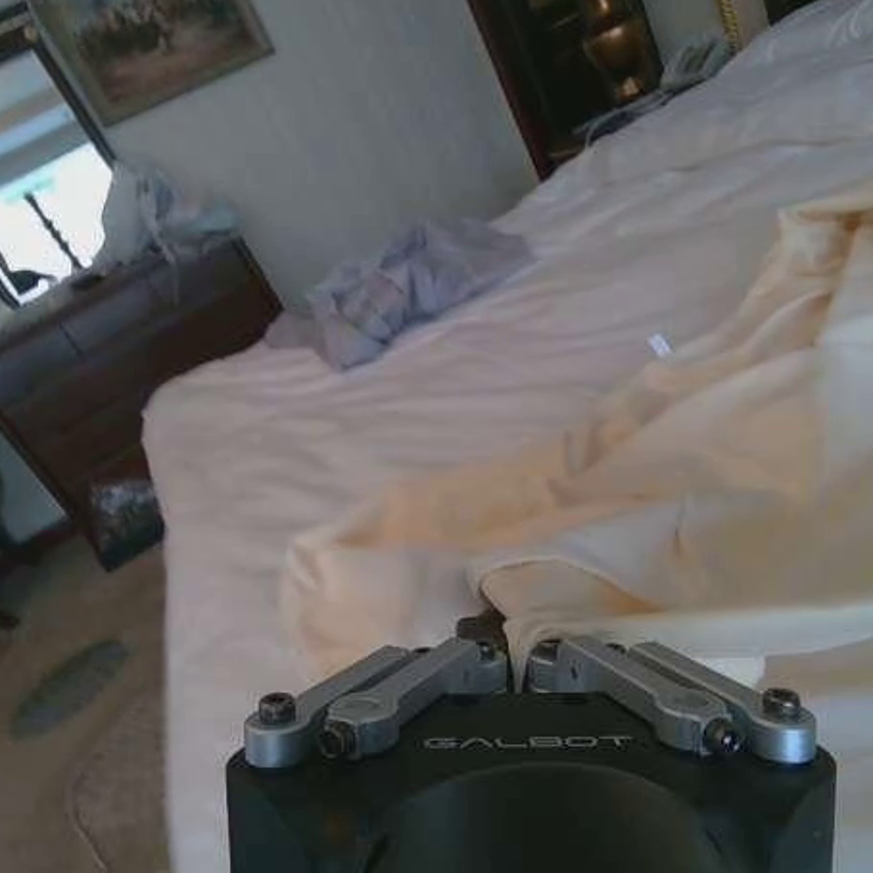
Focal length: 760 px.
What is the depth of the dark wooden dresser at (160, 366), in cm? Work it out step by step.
Actual span ≈ 113.5 cm
Endpoints: (32, 467), (266, 284)
Span in pixels = √((266 - 32)² + (467 - 284)²) = 297 px
Distance from the camera = focal length × actual span / span in pixels = 760 × 113.5 / 297 = 290.4 cm
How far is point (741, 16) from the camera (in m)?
2.357
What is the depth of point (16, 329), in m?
2.740
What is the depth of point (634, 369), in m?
0.717
